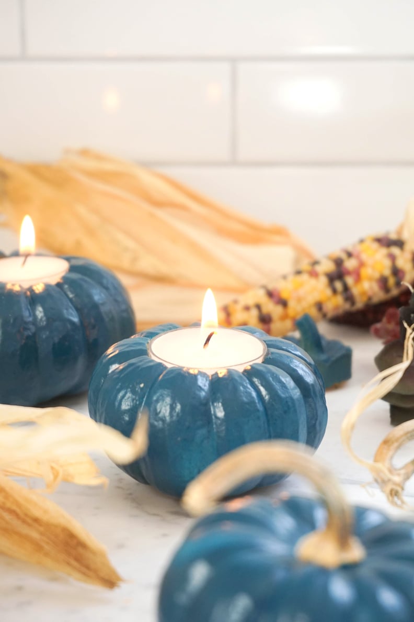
The z-distance from the camera to the pumpkin stem @ 284,462 is 287 mm.
The distance of the white candle wax @ 210,355 from point 66,361 is about 76 mm.
The camera is separated from the teal gourd @ 205,406 by 387 mm.
The direct distance between the teal gourd @ 205,406 and the pumpkin stem @ 284,462 works out to 102 mm.
Looking at point 132,378 and point 66,361, what sits nearer the lens is point 132,378.
Between point 284,314 and the white candle wax @ 210,355, the object deeper in the scene is point 284,314.
From where the picture was taken, point 251,428 is about 389 mm away.
